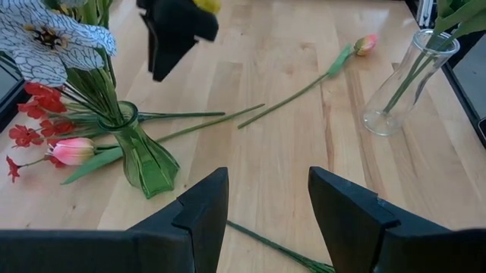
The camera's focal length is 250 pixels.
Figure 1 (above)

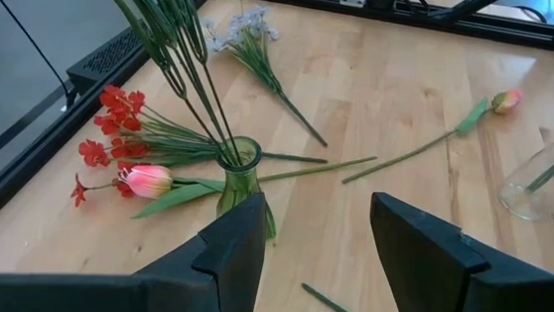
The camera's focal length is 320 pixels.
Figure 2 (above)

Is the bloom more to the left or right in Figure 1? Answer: left
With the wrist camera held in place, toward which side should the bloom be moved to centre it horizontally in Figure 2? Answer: right
